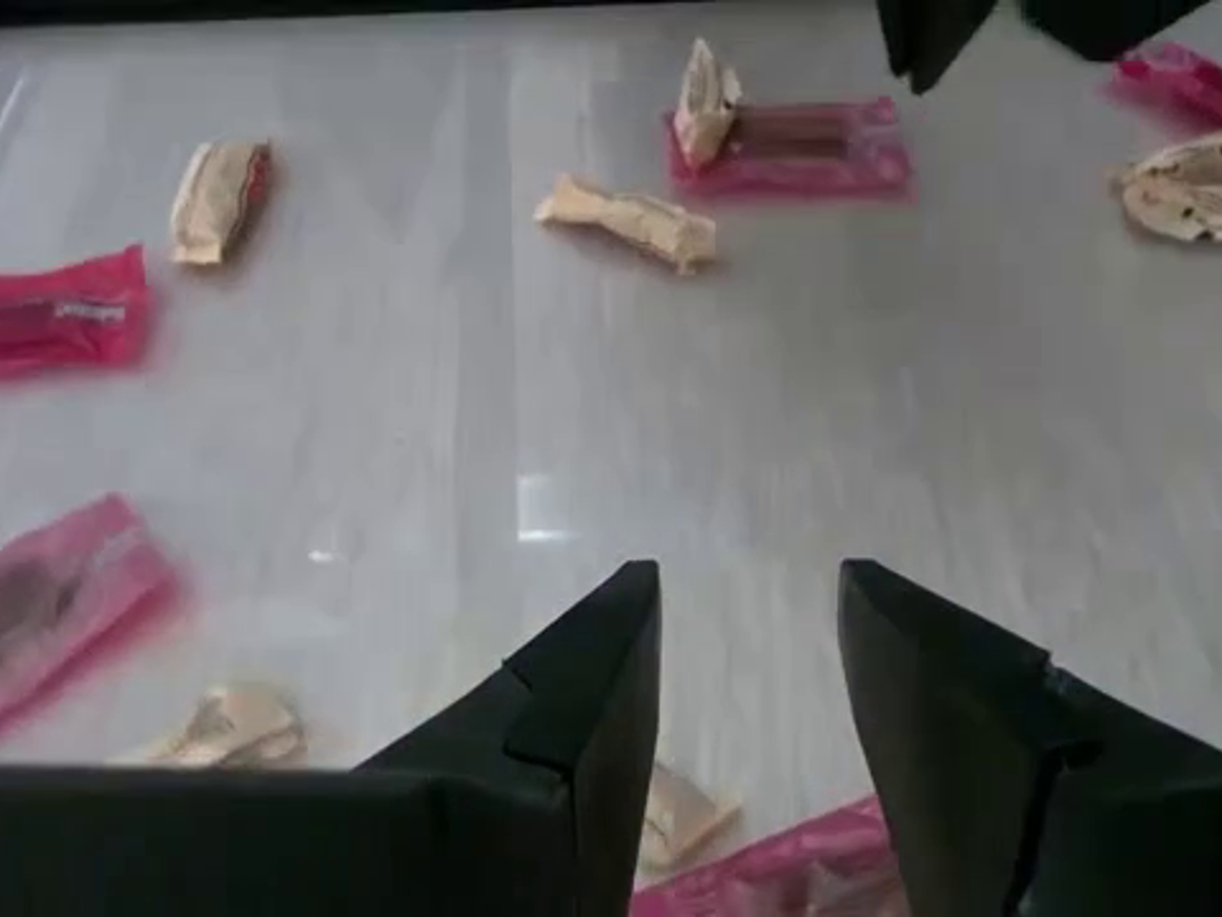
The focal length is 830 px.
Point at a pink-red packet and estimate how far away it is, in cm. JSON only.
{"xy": [808, 151], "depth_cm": 38.6}
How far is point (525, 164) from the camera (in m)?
0.377
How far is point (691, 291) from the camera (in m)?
0.338
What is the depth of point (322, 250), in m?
0.345
